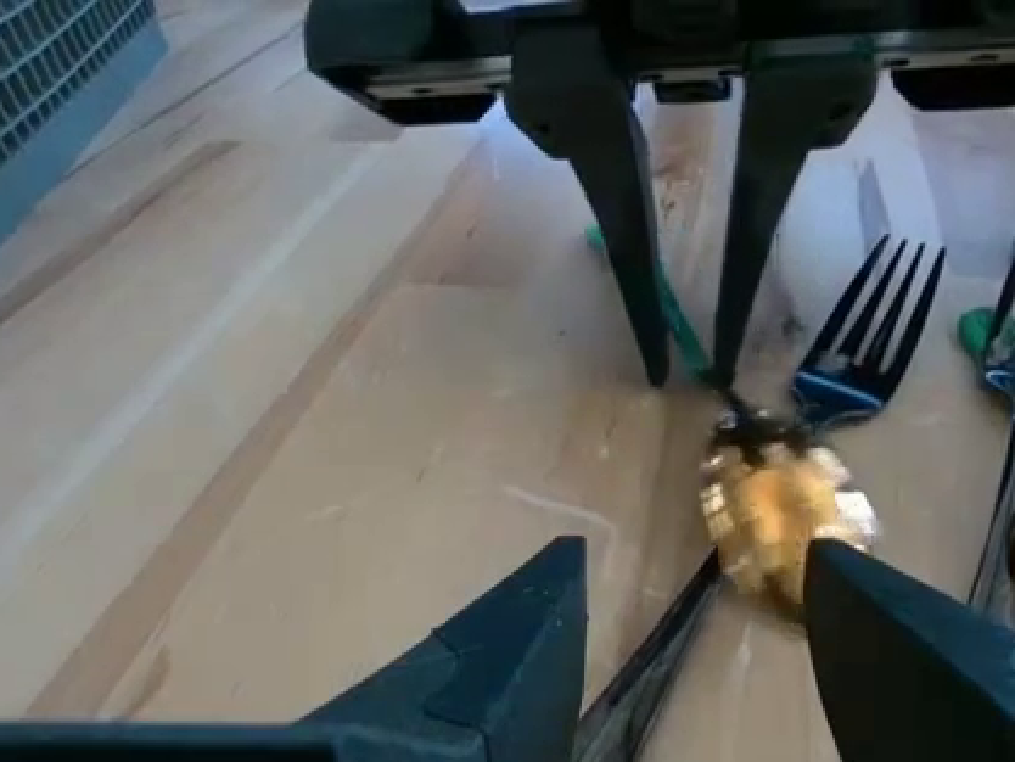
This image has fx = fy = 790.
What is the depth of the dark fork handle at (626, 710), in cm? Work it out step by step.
Physical size ≈ 1.1 cm
Opposite edges: (599, 698), (654, 724)
Size in the image = √((654 - 599)² + (724 - 698)²) = 61 px
Distance from the camera = focal length × physical size / size in the image = 790 × 1.1 / 61 = 14.2 cm
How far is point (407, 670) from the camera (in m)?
0.068
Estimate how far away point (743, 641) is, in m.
0.155
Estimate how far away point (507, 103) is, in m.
0.186
